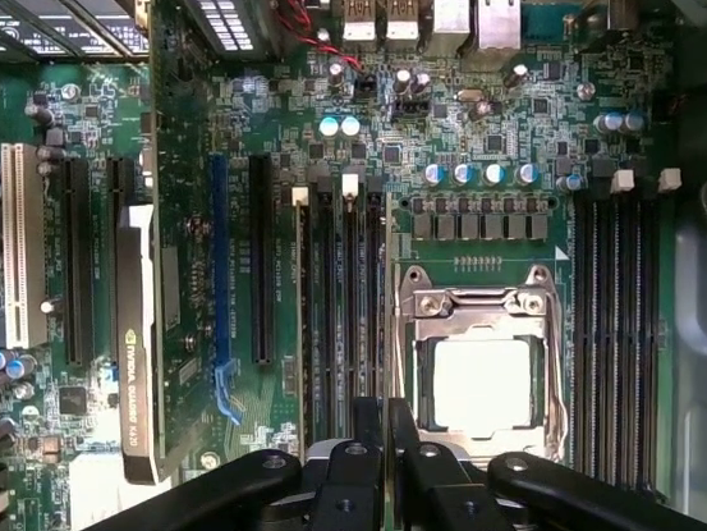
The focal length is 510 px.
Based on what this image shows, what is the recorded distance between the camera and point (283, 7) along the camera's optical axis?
0.20 m

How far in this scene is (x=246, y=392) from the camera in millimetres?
227

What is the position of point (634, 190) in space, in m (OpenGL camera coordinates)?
(0.118, 0.032, -0.212)

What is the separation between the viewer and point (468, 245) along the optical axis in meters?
0.23

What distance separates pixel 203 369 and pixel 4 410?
0.11 meters

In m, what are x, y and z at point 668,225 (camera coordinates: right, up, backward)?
(0.142, 0.018, -0.229)

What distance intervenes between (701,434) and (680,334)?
0.142 feet

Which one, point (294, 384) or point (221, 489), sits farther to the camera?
point (294, 384)

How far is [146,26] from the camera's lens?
15.1cm

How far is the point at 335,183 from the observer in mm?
222

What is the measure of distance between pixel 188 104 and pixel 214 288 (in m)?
0.08

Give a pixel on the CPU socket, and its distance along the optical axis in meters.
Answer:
[483,370], 0.222 meters

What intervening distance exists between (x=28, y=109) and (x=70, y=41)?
34mm

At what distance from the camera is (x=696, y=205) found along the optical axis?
219 millimetres

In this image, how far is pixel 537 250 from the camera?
0.747 ft

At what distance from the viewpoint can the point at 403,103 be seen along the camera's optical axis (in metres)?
0.21

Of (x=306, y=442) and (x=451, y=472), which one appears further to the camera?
(x=306, y=442)

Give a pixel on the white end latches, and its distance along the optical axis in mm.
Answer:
[347, 184], 206 mm

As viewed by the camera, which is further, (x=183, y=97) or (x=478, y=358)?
(x=478, y=358)
